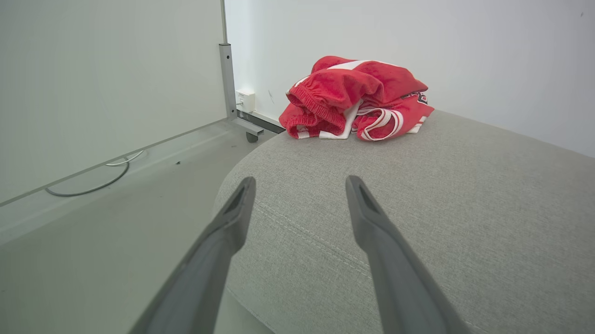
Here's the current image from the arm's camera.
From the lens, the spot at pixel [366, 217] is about 0.082 metres away.
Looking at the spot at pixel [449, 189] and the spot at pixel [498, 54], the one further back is the spot at pixel [498, 54].
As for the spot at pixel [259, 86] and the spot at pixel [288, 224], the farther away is the spot at pixel [259, 86].
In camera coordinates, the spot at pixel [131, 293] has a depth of 0.457 metres.
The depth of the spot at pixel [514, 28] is 0.509 metres.
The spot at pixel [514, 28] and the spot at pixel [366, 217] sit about 0.755 metres from each other.
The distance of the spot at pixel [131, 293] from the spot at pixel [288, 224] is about 0.443 metres.
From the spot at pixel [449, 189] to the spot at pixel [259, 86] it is 0.956 metres.
